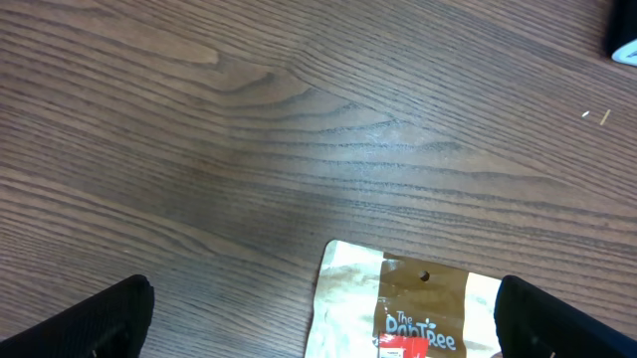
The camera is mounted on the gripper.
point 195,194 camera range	23 cm
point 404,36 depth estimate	24 cm
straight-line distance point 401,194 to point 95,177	22 cm
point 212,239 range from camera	24 cm
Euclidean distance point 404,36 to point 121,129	21 cm
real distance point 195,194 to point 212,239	3 cm
